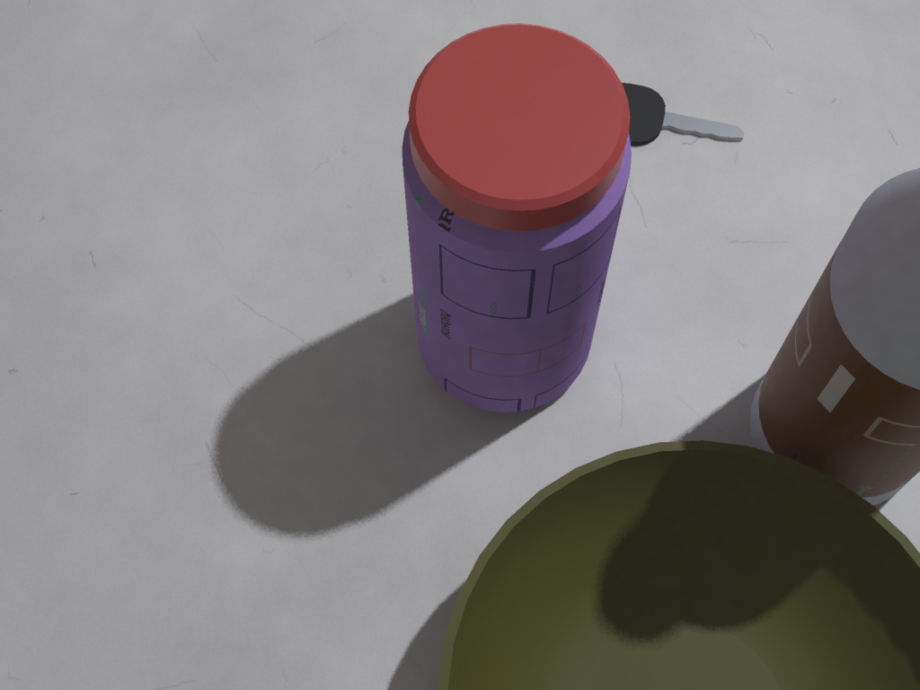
Prompt: What's the grasp width for the jar? A rough figure will do.
Response: 61 mm

Prompt: Do you think the key or the jar is closer to the camera?
Response: the jar

